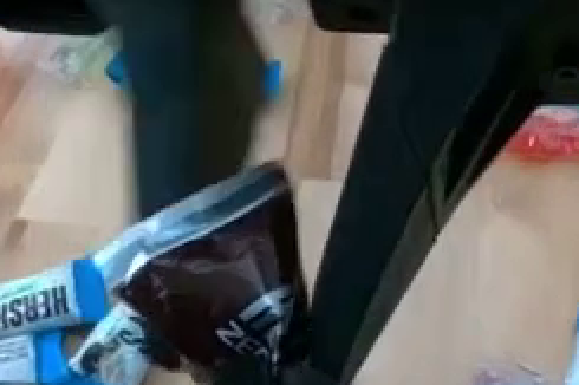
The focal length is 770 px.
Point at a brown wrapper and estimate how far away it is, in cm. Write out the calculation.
Location: (211, 282)
Endpoints: (119, 293), (298, 258)
Size in the image = sqrt((298 - 119)**2 + (293 - 258)**2) = 182 px
Actual size ~ 2.6 cm
Distance from the camera = focal length * actual size / size in the image = 770 * 2.6 / 182 = 11.0 cm
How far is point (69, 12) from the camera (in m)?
0.180
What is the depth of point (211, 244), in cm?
10.8
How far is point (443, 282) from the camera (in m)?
0.314
